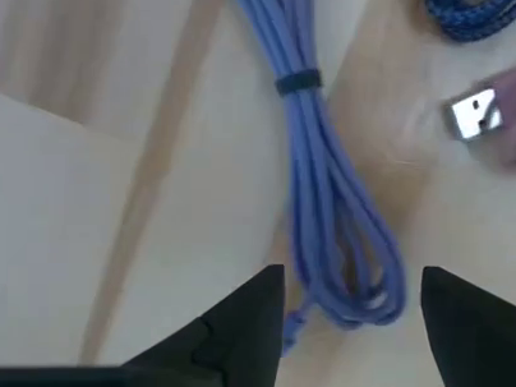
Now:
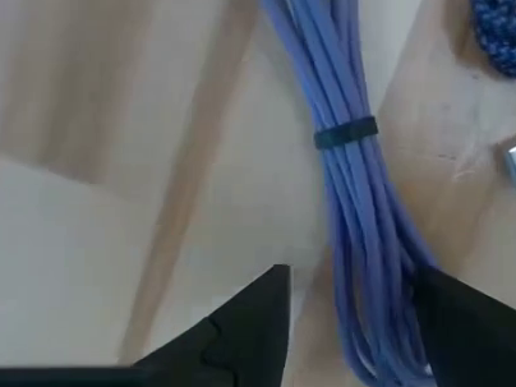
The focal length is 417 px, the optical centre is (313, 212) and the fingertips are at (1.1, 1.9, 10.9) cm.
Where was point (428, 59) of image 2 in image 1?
[385, 25]
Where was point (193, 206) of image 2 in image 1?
[172, 149]
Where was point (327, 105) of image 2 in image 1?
[282, 53]
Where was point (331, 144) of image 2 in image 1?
[287, 92]
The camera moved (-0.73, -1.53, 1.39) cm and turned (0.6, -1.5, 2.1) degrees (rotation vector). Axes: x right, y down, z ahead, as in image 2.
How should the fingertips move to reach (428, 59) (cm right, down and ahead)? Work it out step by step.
Same point in image 1: (385, 25)
Lens distortion: small
With the camera's turn undone = (385, 25) rotated by (-0.6, 1.5, -2.1) degrees = (389, 27)
Shift in x = 389 - 428 = -39 px
Pixels from centre = 389 - 313 = 76 px
Depth = (focal length * move right - pixels from centre * move ahead) / shift = (417 * (-0.73) - 76 * 1.39) / (-39) = (-304.41 - 105.64) / (-39) = -410.05 / (-39) = 10.5 cm
Right of the camera = (x - centre x) * depth / focal length = (428 - 313) * 10.5 / 417 = 2.9 cm
Down from the camera = (y - centre y) * depth / focal length = (59 - 212) * 10.5 / 417 = -3.9 cm
Offset = (right, down, depth) - fingertips = (2.9, -3.9, 10.5) - (1.1, 1.9, 10.9) = (1.8, -5.8, -0.4) cm
Between the fingers? no
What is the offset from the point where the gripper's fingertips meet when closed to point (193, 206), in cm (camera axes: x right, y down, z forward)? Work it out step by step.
Same point in image 1: (172, 149)
Lens distortion: small
With the camera's turn undone = (172, 149) rotated by (-0.6, 1.5, -2.1) degrees = (182, 159)
Shift in y = 159 - 206 = -47 px
Pixels from centre = 159 - 212 = -53 px
Depth = (focal length * move down - pixels from centre * move ahead) / shift = (417 * (-1.53) - (-53) * 1.39) / (-47) = (-638.01 - (-73.67)) / (-47) = -564.34 / (-47) = 12.0 cm
Right of the camera = (x - centre x) * depth / focal length = (193 - 313) * 12.0 / 417 = -3.5 cm
Down from the camera = (y - centre y) * depth / focal length = (206 - 212) * 12.0 / 417 = -0.2 cm
Offset = (right, down, depth) - fingertips = (-3.5, -0.2, 12.0) - (1.1, 1.9, 10.9) = (-4.6, -2.1, 1.1) cm
Between the fingers? no
